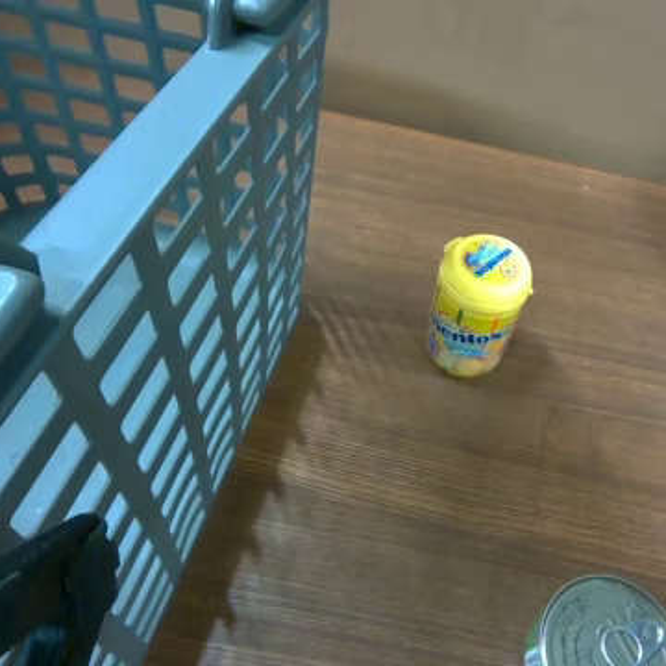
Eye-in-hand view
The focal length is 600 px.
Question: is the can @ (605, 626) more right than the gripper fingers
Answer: Yep

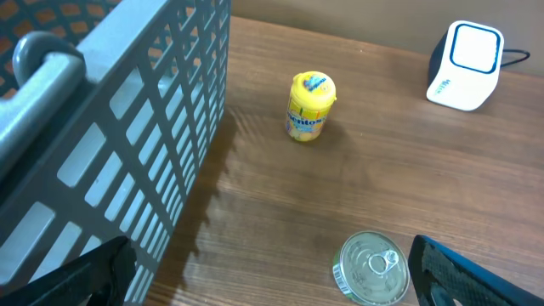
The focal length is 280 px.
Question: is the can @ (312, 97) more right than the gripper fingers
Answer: Yep

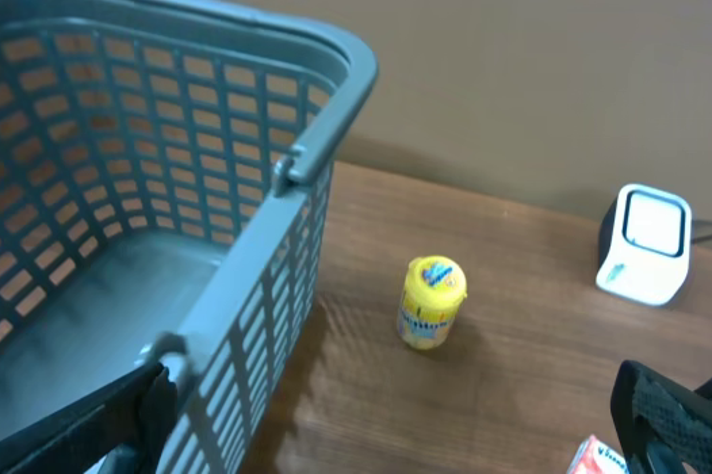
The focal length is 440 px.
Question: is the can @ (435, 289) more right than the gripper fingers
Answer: Yep

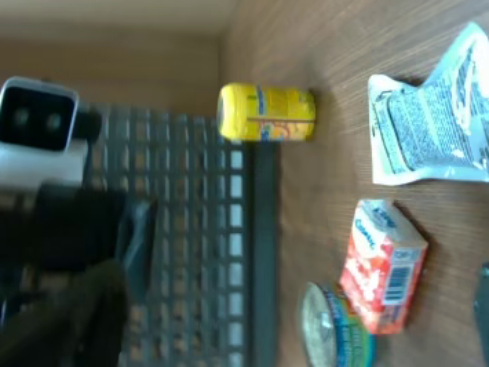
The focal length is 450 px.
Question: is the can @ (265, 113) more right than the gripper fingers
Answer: Nope

